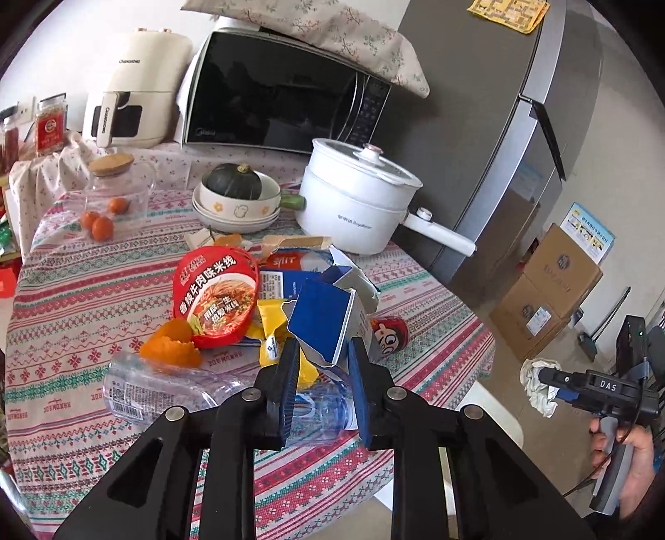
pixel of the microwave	[282, 92]
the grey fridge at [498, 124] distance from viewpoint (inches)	17.3
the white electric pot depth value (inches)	16.7
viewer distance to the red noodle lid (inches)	9.7
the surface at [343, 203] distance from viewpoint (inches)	16.9
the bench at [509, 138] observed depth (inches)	no bench visible
